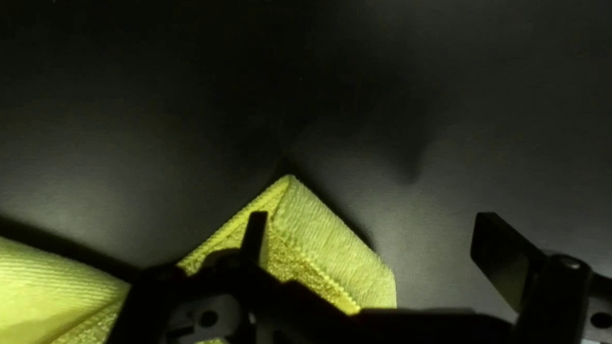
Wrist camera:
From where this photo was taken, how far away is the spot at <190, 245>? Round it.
8 in.
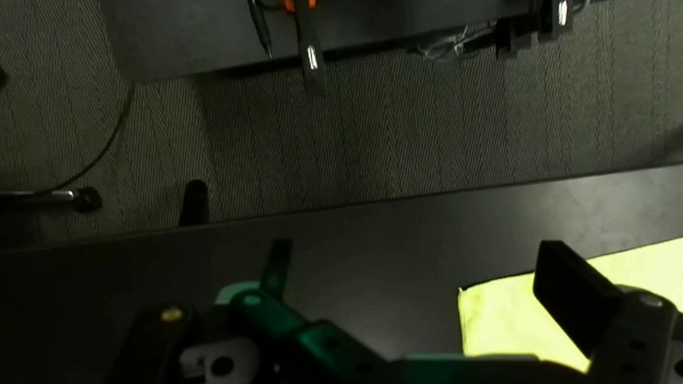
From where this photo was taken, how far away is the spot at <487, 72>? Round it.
49 in.
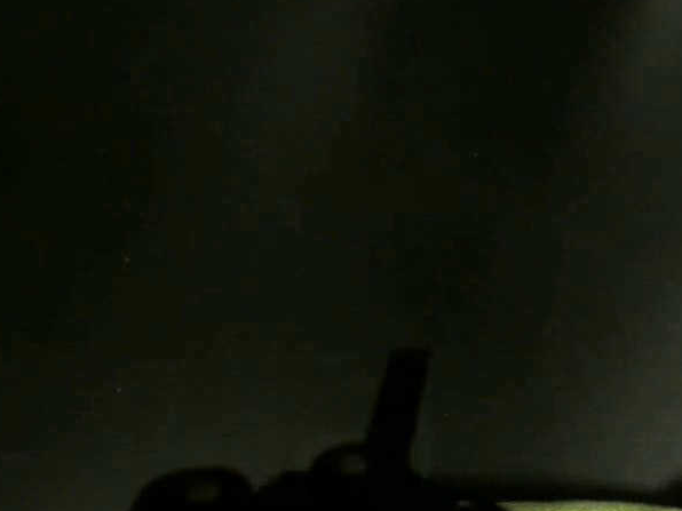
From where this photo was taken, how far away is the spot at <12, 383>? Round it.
11 in.
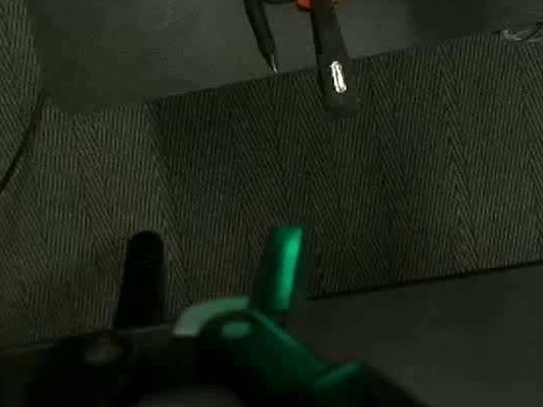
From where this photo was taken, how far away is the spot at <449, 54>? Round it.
50 in.
